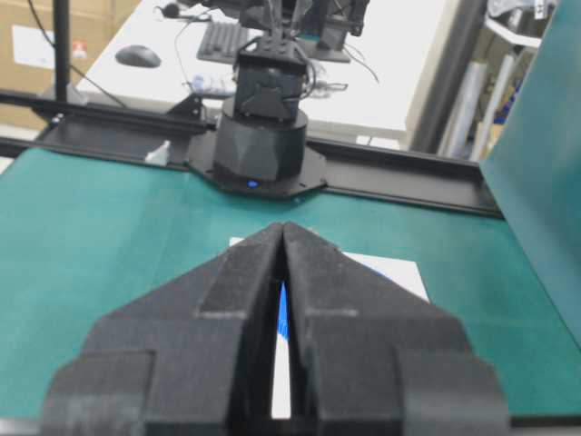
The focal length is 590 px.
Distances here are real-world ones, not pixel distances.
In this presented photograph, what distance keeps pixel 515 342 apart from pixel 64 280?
43.3 centimetres

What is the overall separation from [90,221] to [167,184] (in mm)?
118

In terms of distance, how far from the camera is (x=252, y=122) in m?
0.683

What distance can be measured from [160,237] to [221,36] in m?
0.813

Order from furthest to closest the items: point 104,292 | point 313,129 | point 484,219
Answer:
1. point 313,129
2. point 484,219
3. point 104,292

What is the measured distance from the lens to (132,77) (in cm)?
108.3

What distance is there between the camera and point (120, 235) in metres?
0.626

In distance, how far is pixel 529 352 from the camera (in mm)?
559

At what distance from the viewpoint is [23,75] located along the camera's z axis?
208.6 cm

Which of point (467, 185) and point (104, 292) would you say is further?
point (467, 185)

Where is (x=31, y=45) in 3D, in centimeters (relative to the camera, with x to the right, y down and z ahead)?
(-88.2, -62.3, 203.2)

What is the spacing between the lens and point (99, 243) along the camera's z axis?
60.9 cm

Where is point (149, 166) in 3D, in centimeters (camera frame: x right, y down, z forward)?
(-17.8, -7.8, 76.5)

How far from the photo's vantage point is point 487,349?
1.828ft

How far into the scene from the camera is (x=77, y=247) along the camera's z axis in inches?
23.64

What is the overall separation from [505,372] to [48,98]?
73.2 centimetres

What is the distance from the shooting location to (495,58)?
2.244 meters

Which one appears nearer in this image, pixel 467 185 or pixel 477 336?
pixel 477 336

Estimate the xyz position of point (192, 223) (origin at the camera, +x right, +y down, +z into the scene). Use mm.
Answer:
(-105, -3, 661)

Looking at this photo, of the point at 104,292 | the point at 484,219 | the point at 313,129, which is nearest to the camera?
the point at 104,292

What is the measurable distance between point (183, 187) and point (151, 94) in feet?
1.178

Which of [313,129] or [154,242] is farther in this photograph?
[313,129]

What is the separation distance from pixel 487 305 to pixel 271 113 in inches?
12.42
